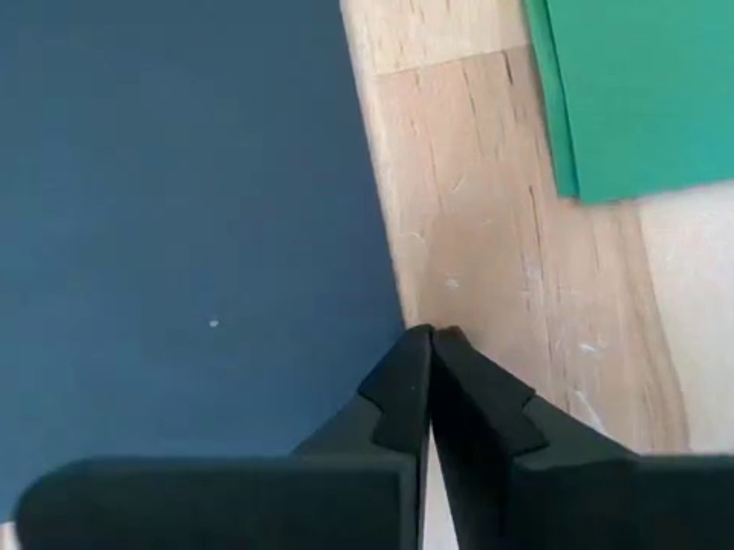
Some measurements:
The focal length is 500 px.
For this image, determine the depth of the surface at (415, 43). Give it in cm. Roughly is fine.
10cm.
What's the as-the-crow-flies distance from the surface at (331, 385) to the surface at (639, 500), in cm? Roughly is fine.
8cm.
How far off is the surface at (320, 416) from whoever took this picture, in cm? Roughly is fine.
11cm.
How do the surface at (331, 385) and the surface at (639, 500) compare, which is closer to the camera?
The surface at (639, 500).
